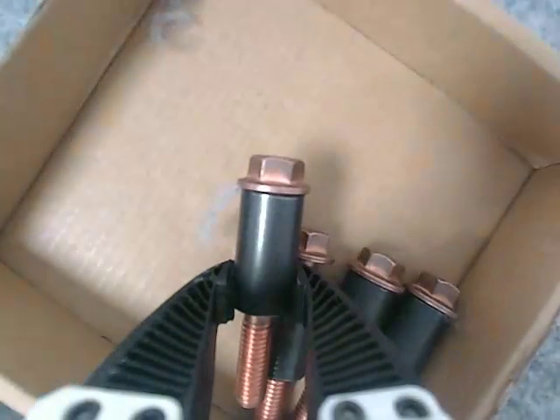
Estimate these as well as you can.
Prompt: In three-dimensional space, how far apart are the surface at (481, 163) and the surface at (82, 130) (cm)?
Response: 14.0 centimetres.

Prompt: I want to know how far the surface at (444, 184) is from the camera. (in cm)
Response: 14.3 centimetres.

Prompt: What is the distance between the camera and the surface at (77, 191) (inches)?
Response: 5.3 inches.

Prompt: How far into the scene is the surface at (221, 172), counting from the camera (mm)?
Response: 138 millimetres.

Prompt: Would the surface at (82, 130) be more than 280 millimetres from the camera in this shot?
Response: No.

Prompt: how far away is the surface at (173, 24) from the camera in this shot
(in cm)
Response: 13.6 centimetres.

